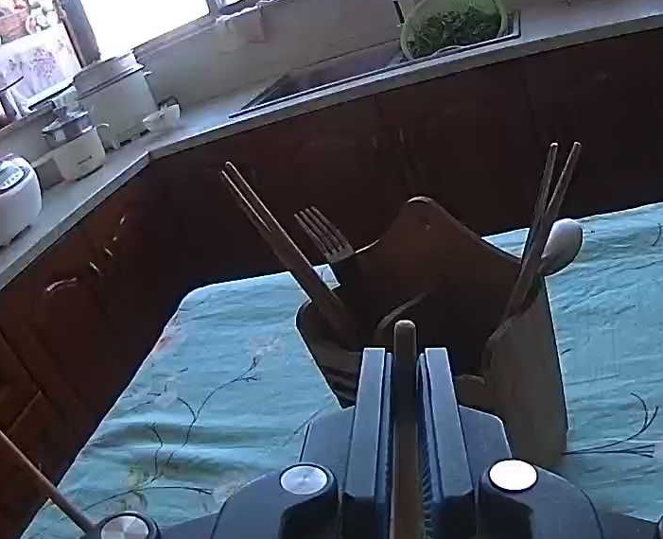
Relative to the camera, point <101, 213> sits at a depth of 4.7 ft.
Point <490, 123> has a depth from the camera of 4.3 ft.
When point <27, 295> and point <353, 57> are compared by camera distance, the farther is point <353, 57>.
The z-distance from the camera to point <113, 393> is 4.5 ft.
